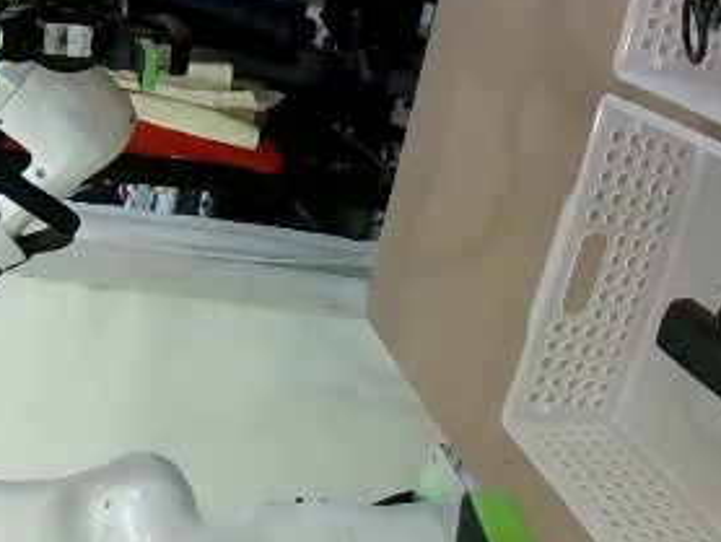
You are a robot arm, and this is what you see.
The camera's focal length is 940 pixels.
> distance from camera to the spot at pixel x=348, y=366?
2.08 m
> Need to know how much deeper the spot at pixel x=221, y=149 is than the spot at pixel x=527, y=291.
1.34 m
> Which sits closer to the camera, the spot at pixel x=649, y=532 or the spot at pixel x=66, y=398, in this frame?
the spot at pixel x=649, y=532
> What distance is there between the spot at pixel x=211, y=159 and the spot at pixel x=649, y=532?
1.74 m
